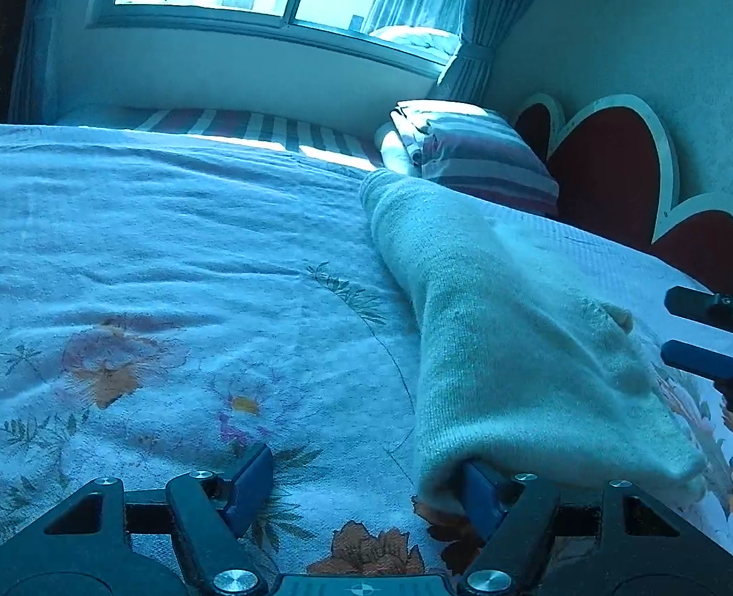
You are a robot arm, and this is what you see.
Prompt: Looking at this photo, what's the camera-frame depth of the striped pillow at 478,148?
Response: approximately 1.29m

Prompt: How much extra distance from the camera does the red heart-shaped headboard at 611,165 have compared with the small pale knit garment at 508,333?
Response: approximately 1.13m

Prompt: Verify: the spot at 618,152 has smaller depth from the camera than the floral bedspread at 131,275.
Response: no

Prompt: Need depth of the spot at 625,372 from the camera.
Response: approximately 0.17m

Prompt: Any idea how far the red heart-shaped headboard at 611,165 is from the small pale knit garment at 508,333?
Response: approximately 1.47m

